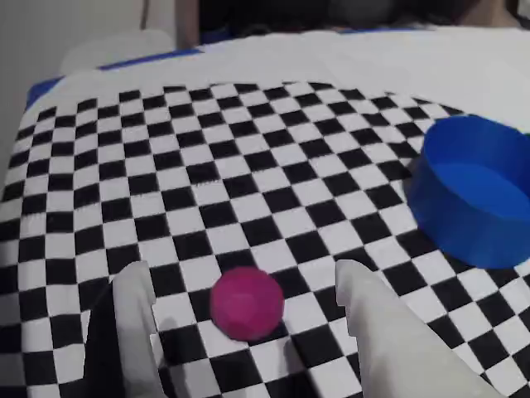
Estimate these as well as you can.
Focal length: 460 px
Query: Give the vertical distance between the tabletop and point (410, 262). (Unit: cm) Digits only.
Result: 0.0
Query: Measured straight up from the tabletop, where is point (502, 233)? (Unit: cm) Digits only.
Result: 3.2
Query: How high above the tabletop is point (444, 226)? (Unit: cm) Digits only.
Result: 1.8
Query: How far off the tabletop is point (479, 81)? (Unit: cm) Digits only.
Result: 0.0
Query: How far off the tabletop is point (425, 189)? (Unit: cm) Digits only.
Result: 2.7
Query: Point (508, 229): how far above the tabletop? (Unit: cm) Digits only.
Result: 3.6
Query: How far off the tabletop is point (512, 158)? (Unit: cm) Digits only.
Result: 2.0
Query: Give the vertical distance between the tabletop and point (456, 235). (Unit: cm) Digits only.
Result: 1.8
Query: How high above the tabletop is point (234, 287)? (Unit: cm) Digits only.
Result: 2.9
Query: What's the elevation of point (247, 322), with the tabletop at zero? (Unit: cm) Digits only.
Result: 2.3
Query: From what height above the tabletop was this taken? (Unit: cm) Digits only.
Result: 19.1
